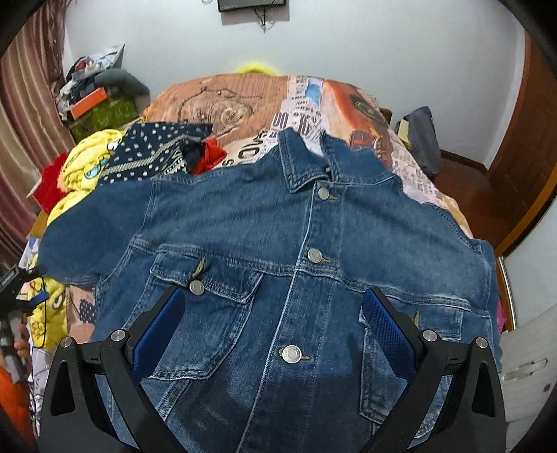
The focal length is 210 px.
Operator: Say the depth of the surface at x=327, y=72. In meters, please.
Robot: ~1.062 m
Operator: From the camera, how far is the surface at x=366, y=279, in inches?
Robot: ~8.1 in
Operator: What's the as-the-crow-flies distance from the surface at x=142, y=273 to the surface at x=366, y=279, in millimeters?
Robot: ~251 mm
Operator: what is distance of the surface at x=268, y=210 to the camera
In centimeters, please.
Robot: ~26.9 cm
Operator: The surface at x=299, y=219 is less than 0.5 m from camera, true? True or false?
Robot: true
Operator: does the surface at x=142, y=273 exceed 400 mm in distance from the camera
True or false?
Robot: false
